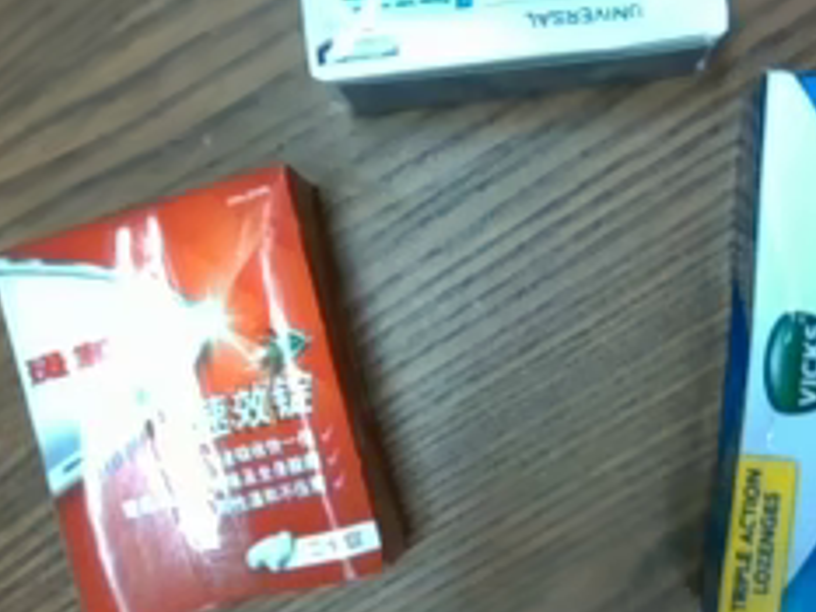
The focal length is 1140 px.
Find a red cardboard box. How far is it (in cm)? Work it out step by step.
Position in the image: (183, 361)
Edges: (146, 208), (247, 597)
Apparent size = sqrt((247 - 146)^2 + (597 - 208)^2) = 402 px
Physical size ≈ 8.5 cm
Distance from the camera = focal length * physical size / apparent size = 1140 * 8.5 / 402 = 24.1 cm
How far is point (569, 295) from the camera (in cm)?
25.4
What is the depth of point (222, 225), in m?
0.235
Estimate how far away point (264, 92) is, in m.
0.262
